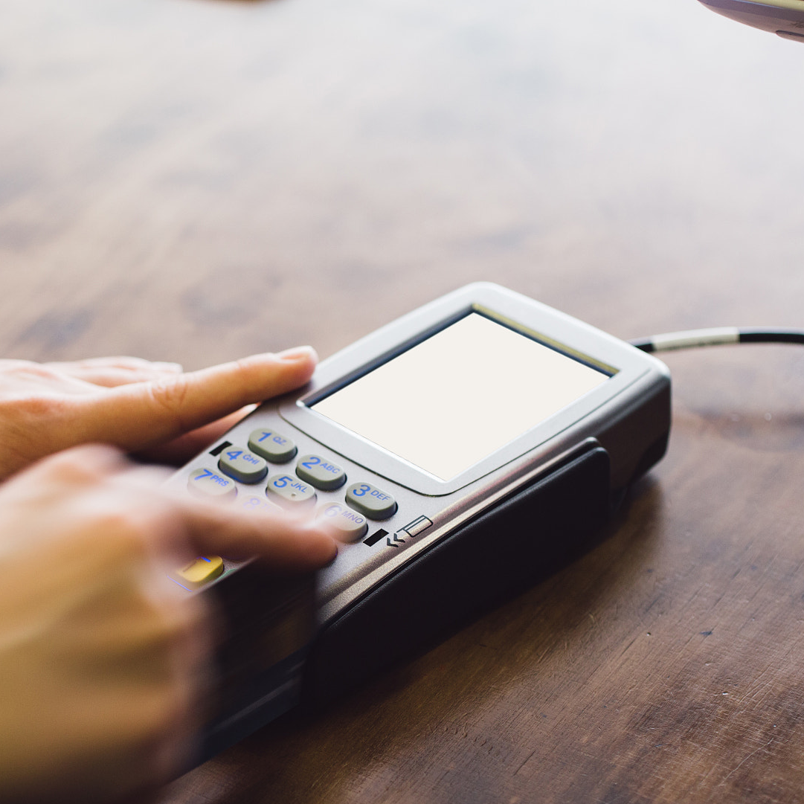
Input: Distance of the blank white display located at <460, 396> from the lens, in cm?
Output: Approx. 44.5 cm.
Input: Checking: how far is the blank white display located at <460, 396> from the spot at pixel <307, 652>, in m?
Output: Approx. 0.101 m.
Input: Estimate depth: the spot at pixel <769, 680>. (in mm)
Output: Approx. 399 mm.
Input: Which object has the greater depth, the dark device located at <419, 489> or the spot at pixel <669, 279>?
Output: The spot at pixel <669, 279>.
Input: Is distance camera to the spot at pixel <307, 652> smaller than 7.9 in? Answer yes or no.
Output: No.
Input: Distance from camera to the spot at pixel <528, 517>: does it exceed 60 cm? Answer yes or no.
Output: No.
